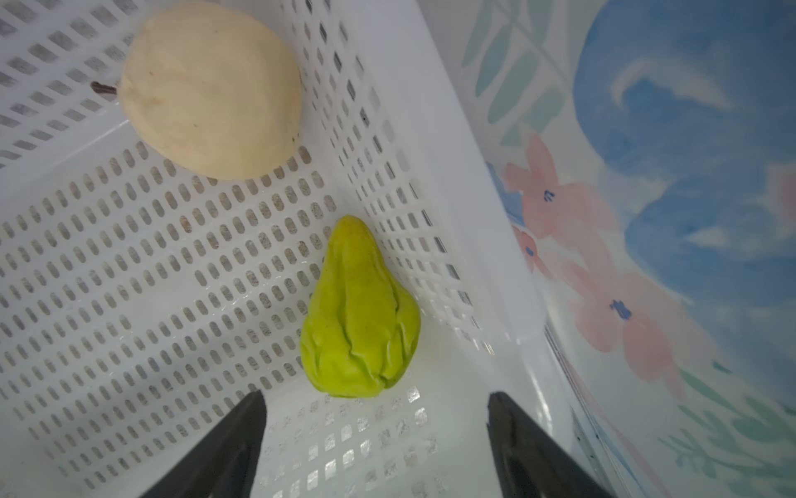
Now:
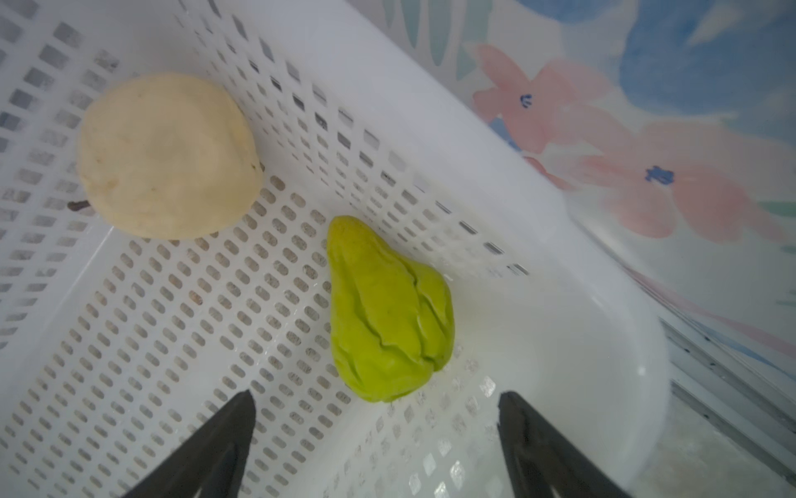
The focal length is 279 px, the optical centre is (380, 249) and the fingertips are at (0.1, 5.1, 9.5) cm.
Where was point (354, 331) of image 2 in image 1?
[330, 329]
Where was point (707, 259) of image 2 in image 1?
[624, 383]
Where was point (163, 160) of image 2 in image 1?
[215, 102]
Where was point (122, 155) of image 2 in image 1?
[177, 79]
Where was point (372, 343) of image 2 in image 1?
[343, 348]
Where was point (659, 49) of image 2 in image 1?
[665, 228]
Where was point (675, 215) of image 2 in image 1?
[617, 341]
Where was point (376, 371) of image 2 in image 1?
[337, 371]
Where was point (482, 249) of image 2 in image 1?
[466, 317]
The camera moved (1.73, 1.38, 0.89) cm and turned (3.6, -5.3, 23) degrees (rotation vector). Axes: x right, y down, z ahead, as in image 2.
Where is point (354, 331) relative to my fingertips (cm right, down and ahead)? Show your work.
Same point in image 1: (330, 329)
Lens distortion: small
Without the rotation = (330, 329) rotated by (-3.6, 5.3, -23) degrees = (394, 356)
Shift in x = 394 - 354 = 40 px
Pixels from centre = 394 - 380 = 14 px
Depth = (focal length * move right - pixels from centre * move ahead) / shift = (279 * 1.73 - 14 * 0.89) / 40 = (482.67 - 12.46) / 40 = 470.21 / 40 = 11.8 cm
Right of the camera ~ -1.1 cm
Down from the camera ~ 3.2 cm
From the fingertips = (right, down, depth) - fingertips = (-1.1, 3.2, 11.8) - (0.1, 5.1, 9.5) = (-1.2, -1.9, 2.3) cm
Between the fingers? no
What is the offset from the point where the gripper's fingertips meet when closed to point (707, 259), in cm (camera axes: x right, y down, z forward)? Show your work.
Same point in image 1: (624, 383)
Lens distortion: small, but non-square pixels can throw off triangulation
Depth ~ 13.6 cm
Right of the camera = (x - centre x) * depth / focal length = (707 - 380) * 13.6 / 279 = 15.9 cm
Down from the camera = (y - centre y) * depth / focal length = (259 - 249) * 13.6 / 279 = 0.5 cm
From the fingertips = (right, down, depth) - fingertips = (15.9, 0.5, 13.6) - (0.1, 5.1, 9.5) = (15.8, -4.6, 4.1) cm
Between the fingers? no
